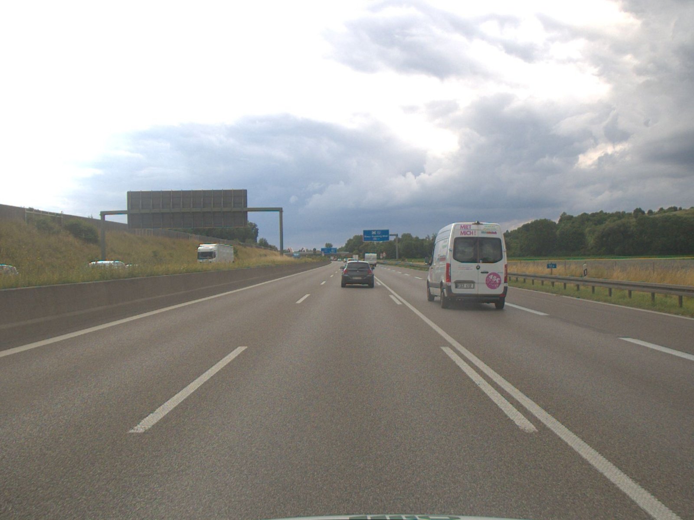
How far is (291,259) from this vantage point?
75.8 metres

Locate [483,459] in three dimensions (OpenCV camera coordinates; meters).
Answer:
(1.06, 1.47, 5.41)

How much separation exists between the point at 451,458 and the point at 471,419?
4.33ft

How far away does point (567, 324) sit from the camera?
16.5 metres

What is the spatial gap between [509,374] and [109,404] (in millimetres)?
5029

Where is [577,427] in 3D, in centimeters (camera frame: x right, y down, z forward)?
(212, 147, 637)

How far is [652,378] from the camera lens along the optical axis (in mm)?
9100

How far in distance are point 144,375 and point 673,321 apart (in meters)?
13.4

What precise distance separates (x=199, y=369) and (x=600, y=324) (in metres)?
10.5

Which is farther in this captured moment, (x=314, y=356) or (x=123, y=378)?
(x=314, y=356)

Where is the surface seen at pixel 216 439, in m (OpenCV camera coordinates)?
(-1.11, 1.46, 6.02)

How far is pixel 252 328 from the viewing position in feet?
50.7

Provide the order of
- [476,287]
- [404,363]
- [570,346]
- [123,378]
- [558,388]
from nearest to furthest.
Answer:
[558,388] < [123,378] < [404,363] < [570,346] < [476,287]

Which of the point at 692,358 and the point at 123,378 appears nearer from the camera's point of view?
the point at 123,378

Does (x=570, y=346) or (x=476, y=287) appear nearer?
(x=570, y=346)

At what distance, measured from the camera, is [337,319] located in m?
17.6

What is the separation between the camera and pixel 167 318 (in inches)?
710

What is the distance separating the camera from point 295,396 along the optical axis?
7.79 metres

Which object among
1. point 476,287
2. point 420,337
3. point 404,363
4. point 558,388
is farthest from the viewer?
point 476,287

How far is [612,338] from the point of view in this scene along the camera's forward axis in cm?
1367

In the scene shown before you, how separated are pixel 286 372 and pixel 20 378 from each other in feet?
11.0

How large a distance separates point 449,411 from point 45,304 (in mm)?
10317

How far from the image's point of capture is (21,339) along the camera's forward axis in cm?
1319
